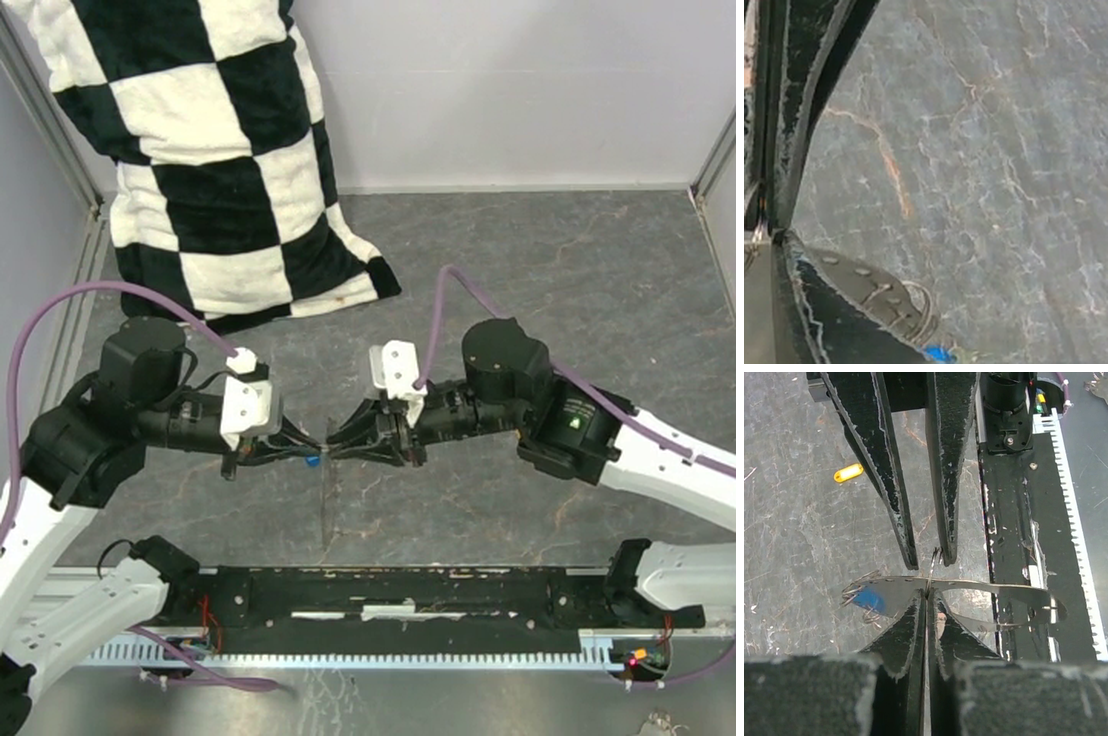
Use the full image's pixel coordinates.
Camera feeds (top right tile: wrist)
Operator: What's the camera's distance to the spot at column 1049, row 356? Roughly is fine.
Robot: 48 cm
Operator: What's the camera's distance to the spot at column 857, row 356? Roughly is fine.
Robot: 8 cm
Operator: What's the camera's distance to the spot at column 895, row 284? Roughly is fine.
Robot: 47 cm
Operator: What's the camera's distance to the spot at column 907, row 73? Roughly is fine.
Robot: 56 cm
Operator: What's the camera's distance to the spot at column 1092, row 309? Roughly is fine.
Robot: 51 cm
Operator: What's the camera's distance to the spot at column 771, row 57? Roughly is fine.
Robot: 14 cm
